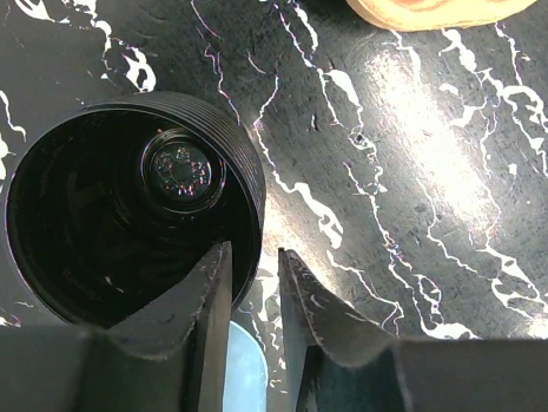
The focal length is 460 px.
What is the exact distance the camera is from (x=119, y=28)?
0.893 feet

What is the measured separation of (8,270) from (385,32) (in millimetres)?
297

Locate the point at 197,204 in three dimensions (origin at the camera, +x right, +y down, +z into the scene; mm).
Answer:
(-44, -1, 261)

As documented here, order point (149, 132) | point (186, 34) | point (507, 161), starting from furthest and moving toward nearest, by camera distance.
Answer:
point (507, 161), point (186, 34), point (149, 132)

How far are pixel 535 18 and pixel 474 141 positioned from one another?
3.08 inches

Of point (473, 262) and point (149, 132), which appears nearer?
point (149, 132)

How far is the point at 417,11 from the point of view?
0.682 feet

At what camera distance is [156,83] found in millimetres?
281

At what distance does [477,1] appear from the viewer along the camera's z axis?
0.209 meters

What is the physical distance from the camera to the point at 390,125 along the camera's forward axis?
29.0 cm

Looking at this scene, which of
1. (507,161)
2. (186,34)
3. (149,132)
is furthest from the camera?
(507,161)

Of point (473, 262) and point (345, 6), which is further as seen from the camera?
point (473, 262)

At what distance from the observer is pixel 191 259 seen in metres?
0.226

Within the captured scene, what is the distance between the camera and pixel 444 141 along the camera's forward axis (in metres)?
0.293

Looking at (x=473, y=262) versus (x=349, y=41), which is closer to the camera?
(x=349, y=41)

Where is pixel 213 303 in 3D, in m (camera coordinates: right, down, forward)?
(-0.012, 0.020, 0.095)

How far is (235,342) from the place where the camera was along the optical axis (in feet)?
1.022

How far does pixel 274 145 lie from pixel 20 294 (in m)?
0.209

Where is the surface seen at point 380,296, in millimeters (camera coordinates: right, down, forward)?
(74, 63, 324)

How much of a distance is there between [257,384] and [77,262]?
164mm

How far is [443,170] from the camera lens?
298 millimetres

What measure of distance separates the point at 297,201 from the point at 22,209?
17.6cm
